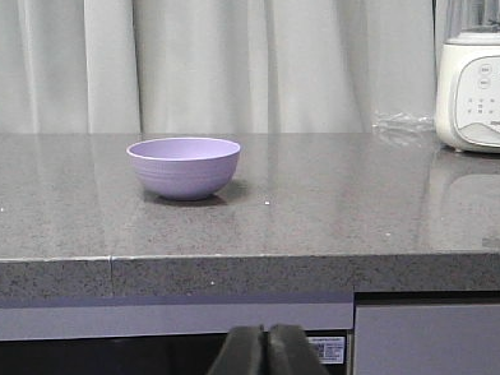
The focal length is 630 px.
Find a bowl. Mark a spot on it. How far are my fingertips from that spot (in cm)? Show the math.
Where the fingertips would meet: pixel (268, 373), depth: about 12.0 cm
Bowl: pixel (179, 167), depth: about 69.5 cm
Ahead = object depth - fingertip depth = 69.5 - 12.0 = 57.5 cm
Right of the fingertips: about -9.7 cm
Down from the fingertips: about -8.2 cm
Distance = sqrt(ahead^2 + right^2 + down^2) = sqrt(57.5^2 + (-9.7)^2 + (-8.2)^2) = 58.9 cm
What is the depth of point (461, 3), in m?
1.082
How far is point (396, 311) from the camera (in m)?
0.618
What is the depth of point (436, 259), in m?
0.588
